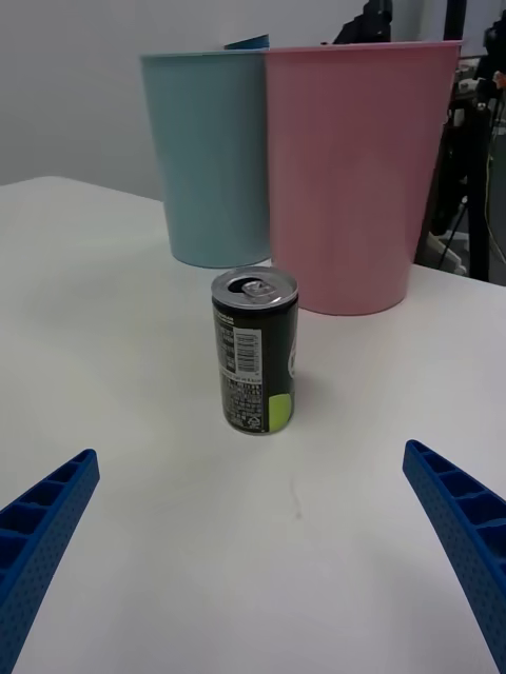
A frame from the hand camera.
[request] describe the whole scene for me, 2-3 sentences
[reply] A small dark can with a lime-green patch stands upright on a white table, its top already opened. Behind it are two bins side by side, a light blue one on the left and a pink one on the right. Two blue gripper fingers come in from the left and right edges, with some dark equipment in the background at the upper right.
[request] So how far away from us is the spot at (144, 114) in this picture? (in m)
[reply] 1.640
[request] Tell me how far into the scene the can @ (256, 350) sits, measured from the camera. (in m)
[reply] 0.243
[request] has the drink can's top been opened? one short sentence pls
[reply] Yes, there's an open hole in the top of the can.
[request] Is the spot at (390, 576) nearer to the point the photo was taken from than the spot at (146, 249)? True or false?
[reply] true
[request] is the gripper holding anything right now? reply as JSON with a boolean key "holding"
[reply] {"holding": false}
